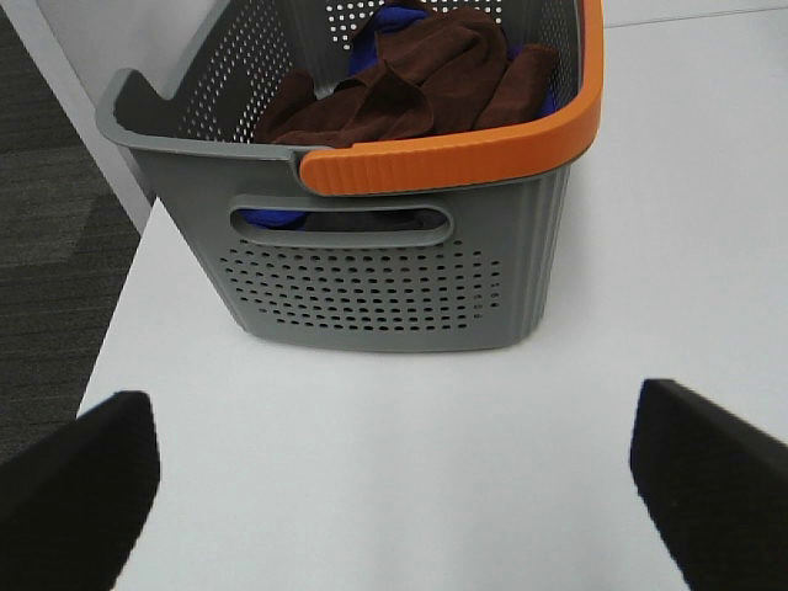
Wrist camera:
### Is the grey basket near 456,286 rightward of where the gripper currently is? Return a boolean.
True

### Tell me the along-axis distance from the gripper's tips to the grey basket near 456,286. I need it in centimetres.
23.2 cm.

